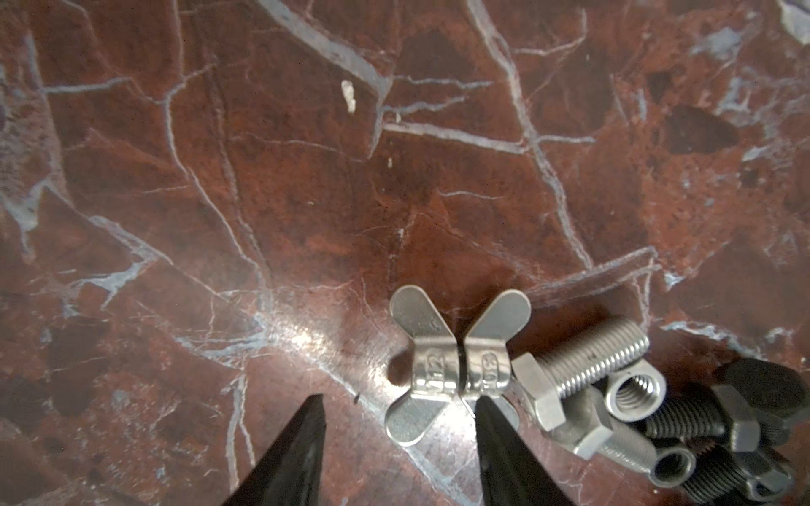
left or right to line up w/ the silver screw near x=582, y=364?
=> right
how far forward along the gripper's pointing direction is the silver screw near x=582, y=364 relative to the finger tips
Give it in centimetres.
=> 1.3 centimetres
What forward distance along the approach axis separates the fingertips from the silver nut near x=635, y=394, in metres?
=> 0.015 metres
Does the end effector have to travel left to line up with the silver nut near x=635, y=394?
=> no
